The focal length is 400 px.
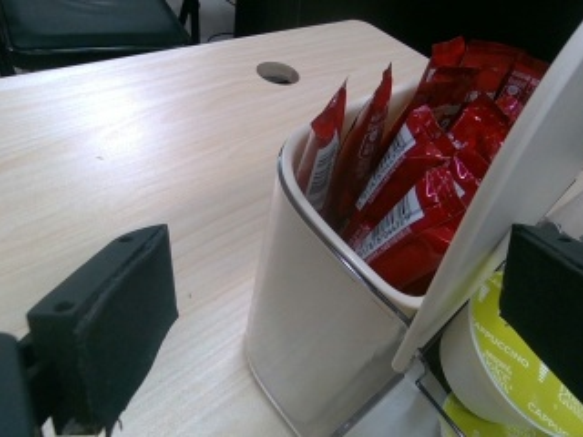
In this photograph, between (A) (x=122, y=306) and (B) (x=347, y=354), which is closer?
(A) (x=122, y=306)

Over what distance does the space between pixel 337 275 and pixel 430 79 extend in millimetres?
100

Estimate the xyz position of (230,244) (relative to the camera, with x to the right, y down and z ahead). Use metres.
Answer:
(-0.042, 0.018, 0.271)

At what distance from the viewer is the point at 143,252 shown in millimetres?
81

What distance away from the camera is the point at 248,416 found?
201mm

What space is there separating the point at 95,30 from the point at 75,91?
0.644m

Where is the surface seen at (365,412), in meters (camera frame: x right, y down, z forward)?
(0.025, 0.065, 0.132)

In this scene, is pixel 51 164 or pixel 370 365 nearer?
pixel 370 365

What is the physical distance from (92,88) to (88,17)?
2.273 ft

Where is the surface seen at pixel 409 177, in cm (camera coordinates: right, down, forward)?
(3.8, -1.3, 12.8)

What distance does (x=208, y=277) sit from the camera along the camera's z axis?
25.0 centimetres

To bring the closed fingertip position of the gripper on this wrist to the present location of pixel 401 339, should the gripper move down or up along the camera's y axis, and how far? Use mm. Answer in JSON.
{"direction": "down", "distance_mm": 23}

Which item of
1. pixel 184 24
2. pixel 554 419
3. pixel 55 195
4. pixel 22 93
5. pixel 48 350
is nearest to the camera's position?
pixel 48 350

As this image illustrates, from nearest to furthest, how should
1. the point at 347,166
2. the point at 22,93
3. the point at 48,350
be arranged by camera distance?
the point at 48,350, the point at 347,166, the point at 22,93

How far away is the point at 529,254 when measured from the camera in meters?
0.078

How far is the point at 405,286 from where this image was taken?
0.394ft

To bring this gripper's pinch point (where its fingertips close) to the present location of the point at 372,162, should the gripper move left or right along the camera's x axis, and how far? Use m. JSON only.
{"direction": "right", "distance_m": 0.019}

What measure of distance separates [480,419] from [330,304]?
0.070 metres

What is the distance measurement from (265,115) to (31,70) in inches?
28.42

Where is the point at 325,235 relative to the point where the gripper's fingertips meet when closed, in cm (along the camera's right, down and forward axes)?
(-0.2, -0.3, -0.2)

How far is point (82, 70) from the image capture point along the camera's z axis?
369 mm

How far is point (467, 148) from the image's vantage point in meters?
0.129

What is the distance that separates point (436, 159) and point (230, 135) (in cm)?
25.6

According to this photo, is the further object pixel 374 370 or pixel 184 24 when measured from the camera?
pixel 184 24

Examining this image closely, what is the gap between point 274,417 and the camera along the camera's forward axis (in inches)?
7.98

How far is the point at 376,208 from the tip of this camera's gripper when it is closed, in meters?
0.035

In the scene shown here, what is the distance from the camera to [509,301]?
0.279 ft
